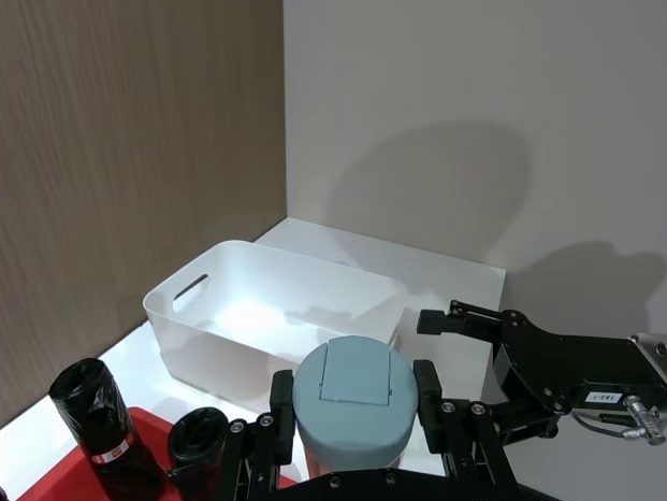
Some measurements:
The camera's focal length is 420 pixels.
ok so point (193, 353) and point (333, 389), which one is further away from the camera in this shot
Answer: point (193, 353)
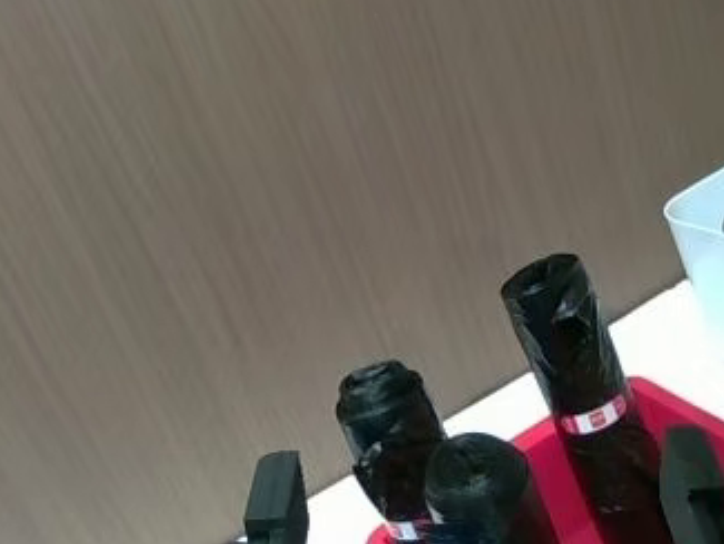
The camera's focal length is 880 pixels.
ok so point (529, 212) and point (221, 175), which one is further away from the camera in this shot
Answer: point (529, 212)
